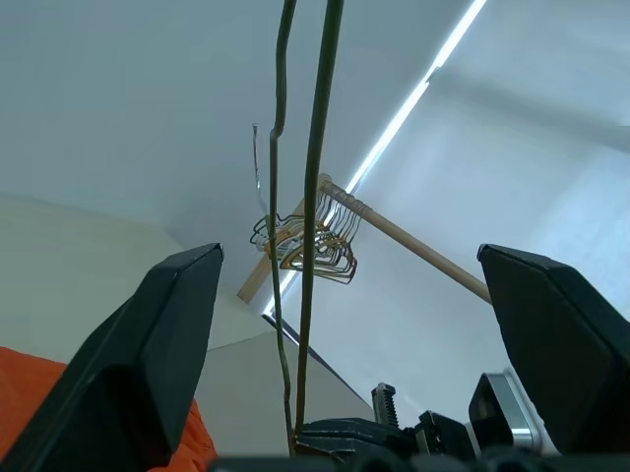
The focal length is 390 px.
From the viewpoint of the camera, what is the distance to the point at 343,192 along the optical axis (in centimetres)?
94.3

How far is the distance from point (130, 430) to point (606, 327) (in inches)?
3.25

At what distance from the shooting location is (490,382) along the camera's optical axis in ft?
0.721

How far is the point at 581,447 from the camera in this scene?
0.066 m

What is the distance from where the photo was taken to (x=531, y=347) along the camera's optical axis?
82 mm

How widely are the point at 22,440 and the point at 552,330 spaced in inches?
3.50

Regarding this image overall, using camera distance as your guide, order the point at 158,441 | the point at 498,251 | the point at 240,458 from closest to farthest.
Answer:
the point at 240,458 → the point at 158,441 → the point at 498,251

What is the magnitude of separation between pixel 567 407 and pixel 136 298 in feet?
0.266

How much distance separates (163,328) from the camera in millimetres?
67

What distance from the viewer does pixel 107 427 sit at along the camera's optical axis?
0.061 meters

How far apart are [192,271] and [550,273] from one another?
73 mm

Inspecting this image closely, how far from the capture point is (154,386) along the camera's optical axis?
6.4cm

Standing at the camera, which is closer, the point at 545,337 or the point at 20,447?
the point at 20,447

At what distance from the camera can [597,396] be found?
6.3 cm

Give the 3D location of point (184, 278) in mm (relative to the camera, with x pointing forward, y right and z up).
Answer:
(77, -26, -9)

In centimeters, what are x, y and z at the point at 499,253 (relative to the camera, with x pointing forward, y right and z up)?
(9.8, 4.6, -0.4)

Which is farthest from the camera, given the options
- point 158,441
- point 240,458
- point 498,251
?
point 498,251

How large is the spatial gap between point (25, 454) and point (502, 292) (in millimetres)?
97

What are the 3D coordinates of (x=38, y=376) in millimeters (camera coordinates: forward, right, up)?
(336, -244, -124)

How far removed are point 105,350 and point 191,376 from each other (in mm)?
24

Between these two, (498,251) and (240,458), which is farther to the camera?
(498,251)

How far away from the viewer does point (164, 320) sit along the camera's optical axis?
67 millimetres
